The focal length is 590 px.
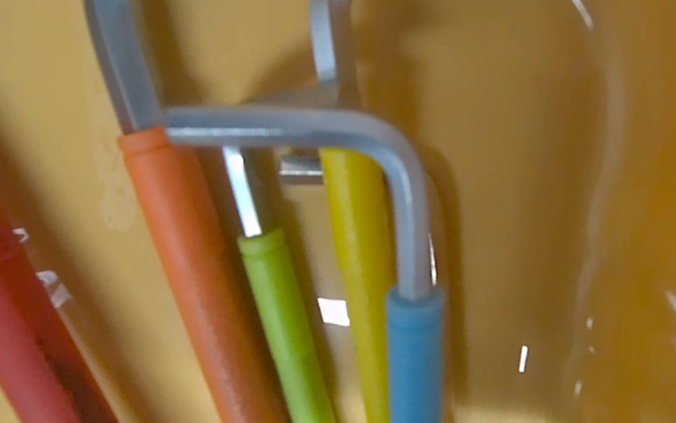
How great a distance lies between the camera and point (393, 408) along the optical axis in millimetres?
80

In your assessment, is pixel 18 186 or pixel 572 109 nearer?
pixel 572 109

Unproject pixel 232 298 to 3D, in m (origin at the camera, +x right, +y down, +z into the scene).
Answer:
(-0.019, 0.015, 0.111)

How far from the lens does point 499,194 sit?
0.338 feet

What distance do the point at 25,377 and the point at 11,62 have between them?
0.053 m

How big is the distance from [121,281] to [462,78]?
0.077 metres

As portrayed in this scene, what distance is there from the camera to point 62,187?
121 mm

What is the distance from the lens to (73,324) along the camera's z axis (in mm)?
130

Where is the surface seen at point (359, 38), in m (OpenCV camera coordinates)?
(0.004, -0.027, 0.100)

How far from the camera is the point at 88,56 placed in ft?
0.369

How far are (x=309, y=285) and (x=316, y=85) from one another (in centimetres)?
3.5

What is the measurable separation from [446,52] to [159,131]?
4.9 centimetres

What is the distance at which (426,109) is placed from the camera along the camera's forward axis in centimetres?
10.2

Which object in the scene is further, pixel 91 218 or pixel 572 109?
pixel 91 218

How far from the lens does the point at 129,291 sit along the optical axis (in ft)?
0.411

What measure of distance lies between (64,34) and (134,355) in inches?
2.34

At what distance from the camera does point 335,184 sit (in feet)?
0.318

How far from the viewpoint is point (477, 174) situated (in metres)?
0.103

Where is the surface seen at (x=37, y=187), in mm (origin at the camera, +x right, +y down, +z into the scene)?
(-56, -4, 123)

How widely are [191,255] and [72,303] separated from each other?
36 mm
